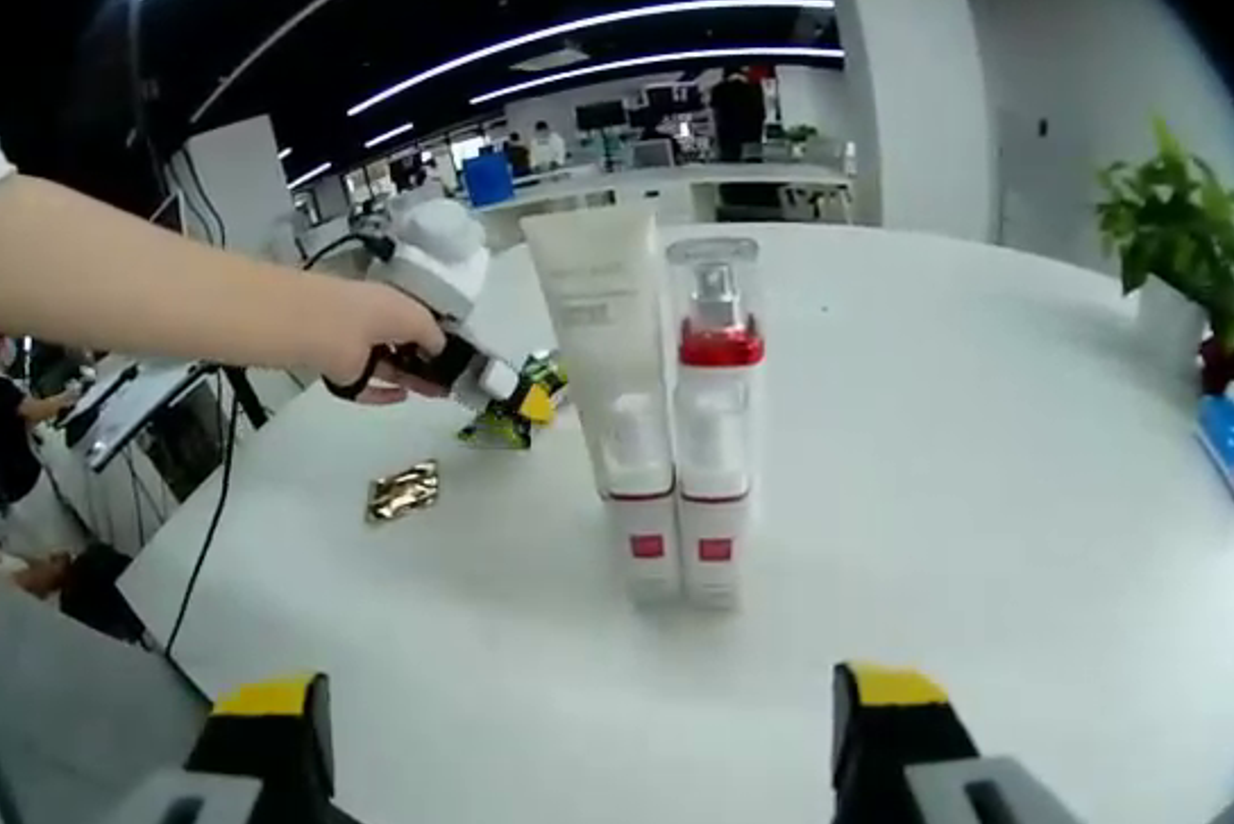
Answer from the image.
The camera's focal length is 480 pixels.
- If you faced the camera, which of your ears, left or right, would be nearer to the gold packet at column 411, row 489?
= right
- With a horizontal ruler's zero at the left edge of the photo, which has the smaller reading, the small white bottle at column 638, row 436 or the gold packet at column 411, row 489?
= the gold packet
